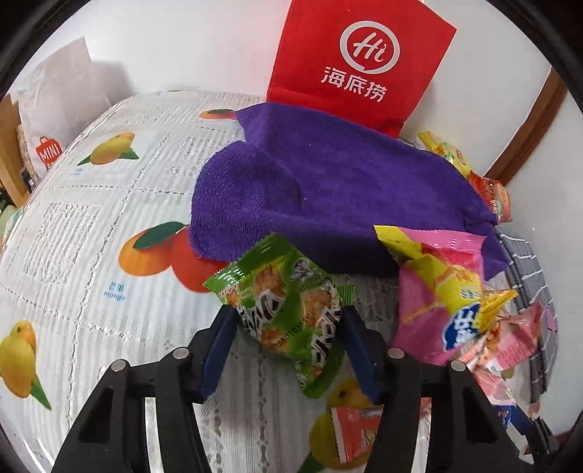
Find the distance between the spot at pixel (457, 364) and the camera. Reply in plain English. From where the picture was taken, the spot at pixel (457, 364) is about 6 cm away.
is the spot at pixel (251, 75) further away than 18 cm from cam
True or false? true
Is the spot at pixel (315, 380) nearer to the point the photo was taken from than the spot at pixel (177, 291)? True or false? true
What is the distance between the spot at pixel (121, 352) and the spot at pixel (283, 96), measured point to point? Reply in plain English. The 3D distance between the spot at pixel (121, 352) and the spot at pixel (283, 96) comes to 34 cm.
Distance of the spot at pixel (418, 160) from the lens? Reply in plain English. In this image, the depth of the spot at pixel (418, 160) is roughly 29 cm.
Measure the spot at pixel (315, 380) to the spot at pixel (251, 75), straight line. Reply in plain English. Between the spot at pixel (315, 380) and the spot at pixel (251, 75), the distance is 45 cm.
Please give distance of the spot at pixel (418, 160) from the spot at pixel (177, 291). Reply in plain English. The estimated distance from the spot at pixel (177, 291) to the spot at pixel (418, 160) is 37 cm.
